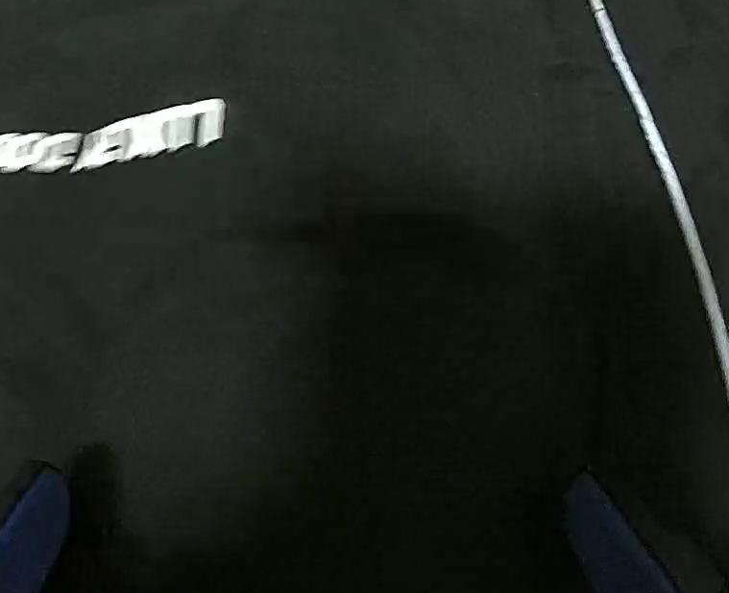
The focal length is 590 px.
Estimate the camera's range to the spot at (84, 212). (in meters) Roughly 0.130 m from the viewpoint.
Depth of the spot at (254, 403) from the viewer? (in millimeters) It's 115 mm away.
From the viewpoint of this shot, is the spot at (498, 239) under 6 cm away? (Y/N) N
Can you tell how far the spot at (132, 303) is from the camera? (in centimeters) I'd say 12.4 cm.
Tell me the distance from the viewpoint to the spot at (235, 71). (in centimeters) Close to 13.8 cm.
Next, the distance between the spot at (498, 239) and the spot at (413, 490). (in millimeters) It comes to 56 mm.
